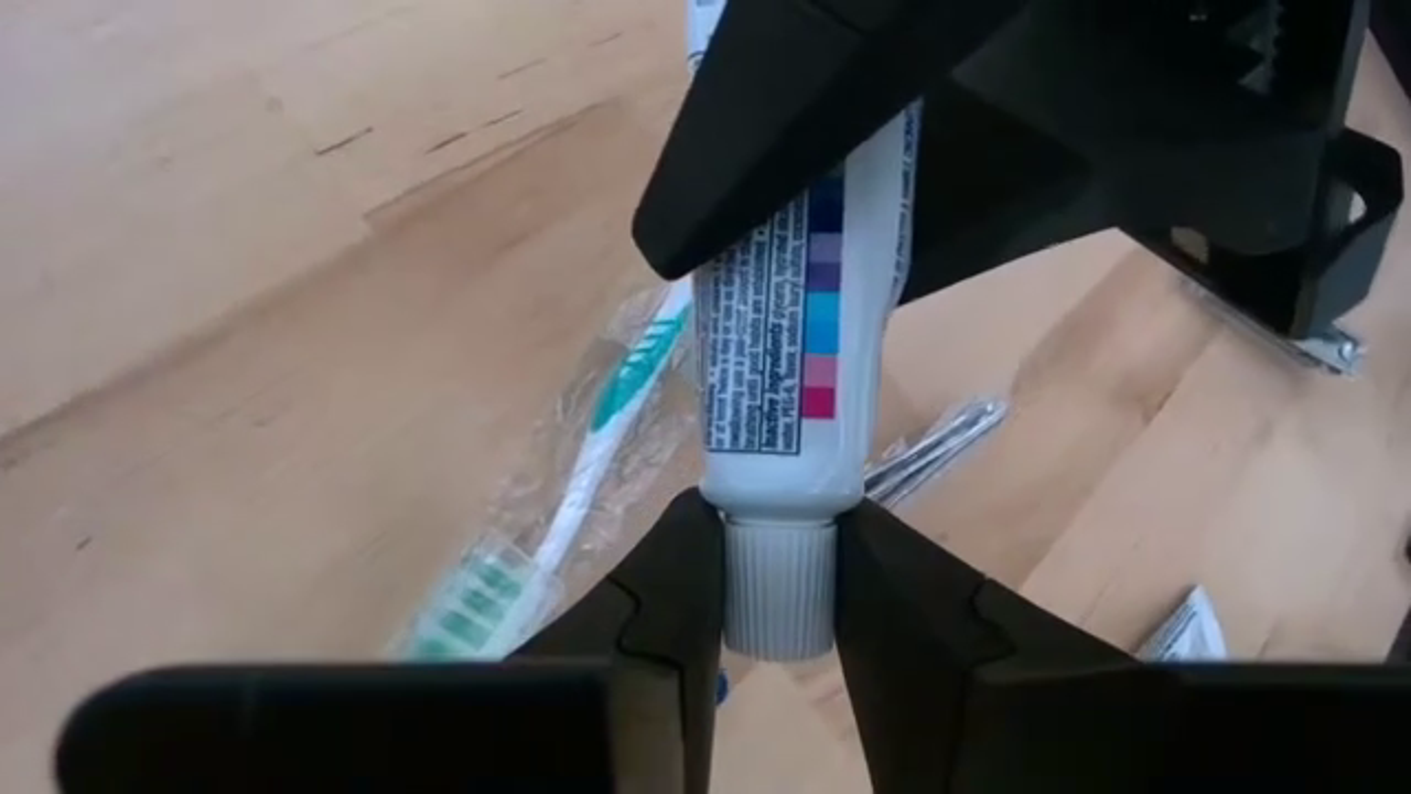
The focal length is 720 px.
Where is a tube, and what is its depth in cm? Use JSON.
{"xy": [801, 287], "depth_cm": 9.0}
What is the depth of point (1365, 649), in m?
0.28
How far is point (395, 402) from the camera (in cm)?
15.8
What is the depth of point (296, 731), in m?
0.04
